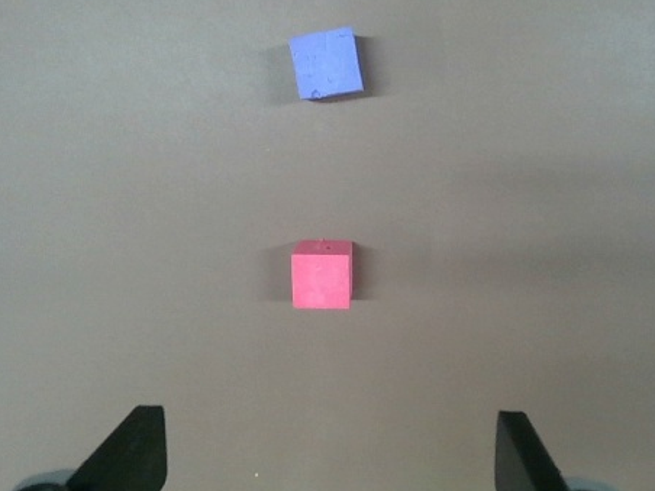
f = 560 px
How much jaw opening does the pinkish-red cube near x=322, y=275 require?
About 6.5 centimetres across.
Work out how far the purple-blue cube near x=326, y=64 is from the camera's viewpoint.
53.7 centimetres from the camera.
